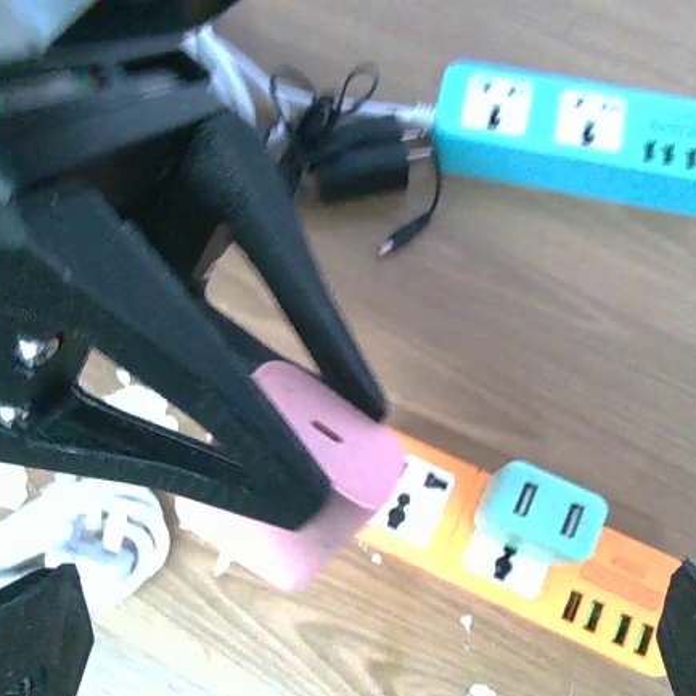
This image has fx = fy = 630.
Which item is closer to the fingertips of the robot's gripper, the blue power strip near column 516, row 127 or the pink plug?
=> pink plug
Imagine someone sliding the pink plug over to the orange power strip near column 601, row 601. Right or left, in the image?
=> right
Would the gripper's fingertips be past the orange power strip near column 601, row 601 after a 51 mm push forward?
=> nope
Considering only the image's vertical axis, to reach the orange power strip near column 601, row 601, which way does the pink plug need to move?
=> down
